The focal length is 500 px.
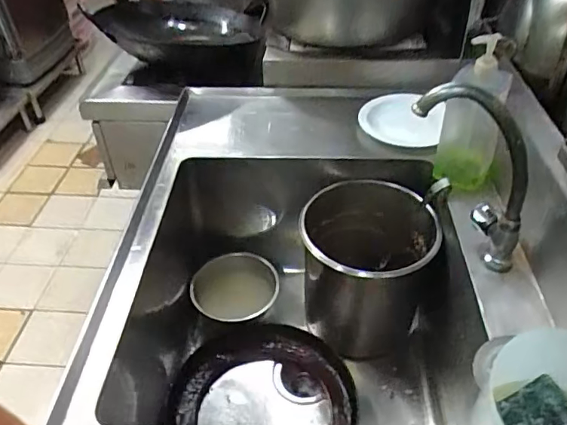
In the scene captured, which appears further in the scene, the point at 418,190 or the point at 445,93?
the point at 418,190

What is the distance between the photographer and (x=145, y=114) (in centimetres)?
120.0

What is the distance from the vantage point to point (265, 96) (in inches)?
44.79

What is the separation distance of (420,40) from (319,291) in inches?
23.44

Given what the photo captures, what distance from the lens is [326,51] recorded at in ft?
3.738

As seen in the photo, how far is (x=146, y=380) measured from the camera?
0.957 meters

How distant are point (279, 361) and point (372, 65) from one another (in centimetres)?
65.0

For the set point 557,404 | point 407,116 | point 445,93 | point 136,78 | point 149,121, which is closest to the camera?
point 557,404

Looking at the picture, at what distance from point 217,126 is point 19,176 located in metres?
1.830

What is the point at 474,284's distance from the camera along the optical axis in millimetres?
723

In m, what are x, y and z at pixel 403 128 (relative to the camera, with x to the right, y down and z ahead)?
(0.248, -0.174, 1.037)

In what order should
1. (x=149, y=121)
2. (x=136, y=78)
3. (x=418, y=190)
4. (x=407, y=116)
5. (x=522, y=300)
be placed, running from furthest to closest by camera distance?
(x=136, y=78), (x=149, y=121), (x=407, y=116), (x=418, y=190), (x=522, y=300)

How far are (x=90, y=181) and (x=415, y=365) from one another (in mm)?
1986

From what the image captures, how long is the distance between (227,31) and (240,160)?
68.5 cm

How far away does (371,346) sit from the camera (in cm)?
95.3

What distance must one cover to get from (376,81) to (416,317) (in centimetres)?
51.9

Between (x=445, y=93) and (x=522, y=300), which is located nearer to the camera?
(x=445, y=93)

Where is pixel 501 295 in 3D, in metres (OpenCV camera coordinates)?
(0.303, 0.115, 0.696)

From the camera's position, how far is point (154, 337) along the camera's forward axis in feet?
3.196

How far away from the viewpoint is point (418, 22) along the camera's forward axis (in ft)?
3.912

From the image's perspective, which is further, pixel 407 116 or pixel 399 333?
pixel 407 116

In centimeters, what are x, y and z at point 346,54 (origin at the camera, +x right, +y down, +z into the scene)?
(14.0, -35.1, 111.3)

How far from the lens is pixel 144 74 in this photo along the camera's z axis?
54.36 inches
